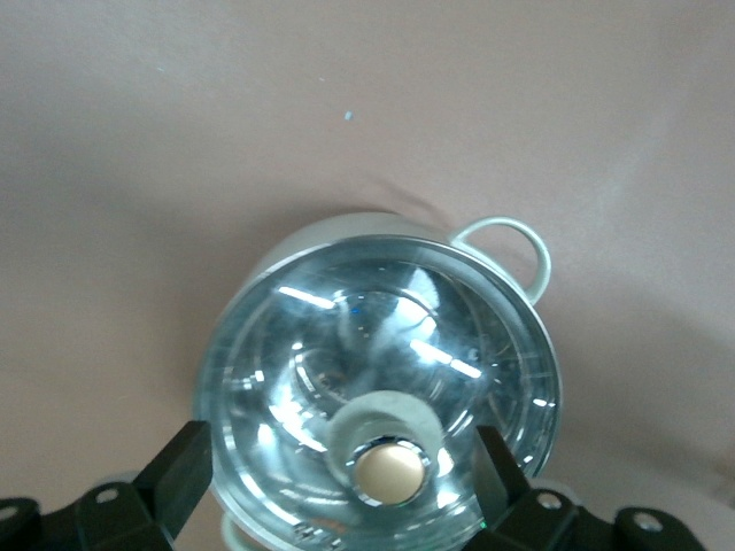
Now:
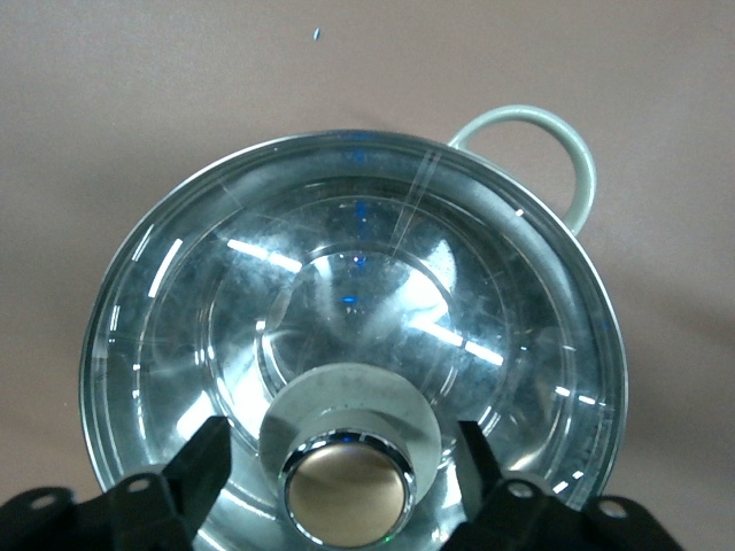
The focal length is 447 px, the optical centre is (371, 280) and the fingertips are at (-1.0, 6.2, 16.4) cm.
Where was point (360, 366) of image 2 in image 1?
[392, 393]
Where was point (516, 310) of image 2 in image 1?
[489, 339]
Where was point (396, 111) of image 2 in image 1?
[409, 180]
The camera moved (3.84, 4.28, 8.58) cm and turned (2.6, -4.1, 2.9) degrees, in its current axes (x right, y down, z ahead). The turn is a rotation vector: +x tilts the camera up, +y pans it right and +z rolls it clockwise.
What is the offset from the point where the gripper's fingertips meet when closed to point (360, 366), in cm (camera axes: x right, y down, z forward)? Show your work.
In image 1: (392, 393)
Lens distortion: small
Without the rotation = (392, 393) rotated by (-2.6, 4.1, -2.9) degrees = (431, 414)
Parallax in x = 431 - 360 = 71 px
Pixels from centre = 431 - 371 = 60 px
Depth = (focal length * move right - pixels from centre * move ahead) / parallax = (447 * 3.84 - 60 * 8.58) / 71 = (1716.48 - 514.8) / 71 = 1201.68 / 71 = 16.9 cm
Right of the camera = (x - centre x) * depth / focal length = (360 - 371) * 16.9 / 447 = -0.4 cm
Down from the camera = (y - centre y) * depth / focal length = (366 - 280) * 16.9 / 447 = 3.3 cm
From the fingertips = (right, down, depth) - fingertips = (-0.4, 3.3, 16.9) - (-1.0, 6.2, 16.4) = (0.6, -2.9, 0.5) cm
Would closing now pinch that exact spot? no
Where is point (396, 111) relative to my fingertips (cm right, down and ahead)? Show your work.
In image 1: (409, 180)
Lens distortion: small
Without the rotation = (409, 180) rotated by (-2.6, 4.1, -2.9) degrees = (436, 198)
Parallax in y = 198 - 111 = 87 px
Pixels from centre = 198 - 280 = -82 px
Depth = (focal length * move down - pixels from centre * move ahead) / parallax = (447 * 4.28 - (-82) * 8.58) / 87 = (1913.16 - (-703.56)) / 87 = 2616.72 / 87 = 30.1 cm
Right of the camera = (x - centre x) * depth / focal length = (396 - 371) * 30.1 / 447 = 1.7 cm
Down from the camera = (y - centre y) * depth / focal length = (111 - 280) * 30.1 / 447 = -11.4 cm
From the fingertips = (right, down, depth) - fingertips = (1.7, -11.4, 30.1) - (-1.0, 6.2, 16.4) = (2.7, -17.6, 13.7) cm
Would closing now pinch that exact spot? no
